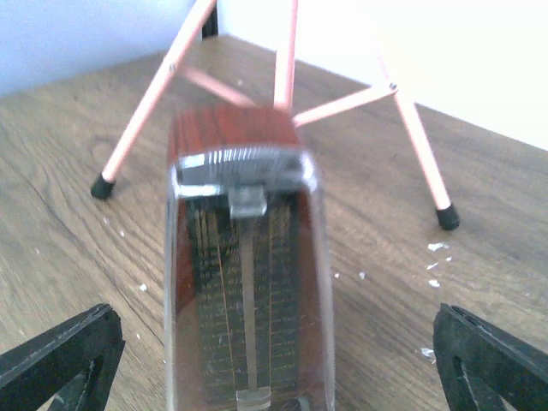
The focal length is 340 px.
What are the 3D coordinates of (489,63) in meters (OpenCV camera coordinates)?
(0.304, -0.198, 0.462)

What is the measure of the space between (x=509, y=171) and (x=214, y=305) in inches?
18.09

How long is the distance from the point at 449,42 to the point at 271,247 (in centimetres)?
52.9

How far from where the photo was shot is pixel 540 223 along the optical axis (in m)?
0.357

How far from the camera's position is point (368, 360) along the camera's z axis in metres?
0.244

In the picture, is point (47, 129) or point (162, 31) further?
point (162, 31)

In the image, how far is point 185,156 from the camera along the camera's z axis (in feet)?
0.275

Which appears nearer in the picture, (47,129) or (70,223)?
(70,223)

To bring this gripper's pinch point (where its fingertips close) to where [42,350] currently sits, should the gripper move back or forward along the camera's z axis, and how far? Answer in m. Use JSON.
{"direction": "back", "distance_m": 0.029}

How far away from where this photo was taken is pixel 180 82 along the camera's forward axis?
0.568 m

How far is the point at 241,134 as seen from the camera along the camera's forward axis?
90mm

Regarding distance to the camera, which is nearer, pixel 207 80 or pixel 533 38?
pixel 207 80

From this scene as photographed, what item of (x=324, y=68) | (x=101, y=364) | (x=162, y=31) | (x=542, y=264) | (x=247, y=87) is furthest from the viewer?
(x=162, y=31)

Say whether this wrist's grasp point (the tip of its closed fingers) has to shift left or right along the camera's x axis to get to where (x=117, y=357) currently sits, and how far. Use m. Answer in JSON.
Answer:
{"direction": "left", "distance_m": 0.045}

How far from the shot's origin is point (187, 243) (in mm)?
91

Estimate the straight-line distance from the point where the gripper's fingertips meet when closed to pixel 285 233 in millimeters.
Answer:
27

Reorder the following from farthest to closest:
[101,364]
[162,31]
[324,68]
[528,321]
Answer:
[162,31], [324,68], [528,321], [101,364]

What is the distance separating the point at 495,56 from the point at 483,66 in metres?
0.018

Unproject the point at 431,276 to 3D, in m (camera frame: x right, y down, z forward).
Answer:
(0.143, 0.064, 0.300)

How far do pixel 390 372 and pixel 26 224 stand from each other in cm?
35.0

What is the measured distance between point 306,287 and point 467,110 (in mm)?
529

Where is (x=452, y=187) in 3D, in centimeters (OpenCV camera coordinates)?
(21.3, -2.1, 39.3)

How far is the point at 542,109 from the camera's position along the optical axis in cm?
44.8

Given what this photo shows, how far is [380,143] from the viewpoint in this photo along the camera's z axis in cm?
45.7

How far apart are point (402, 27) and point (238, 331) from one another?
55.7cm

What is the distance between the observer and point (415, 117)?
0.300 metres

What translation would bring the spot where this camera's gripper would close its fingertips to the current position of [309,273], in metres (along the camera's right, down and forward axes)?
(0.010, -0.014, 0.005)
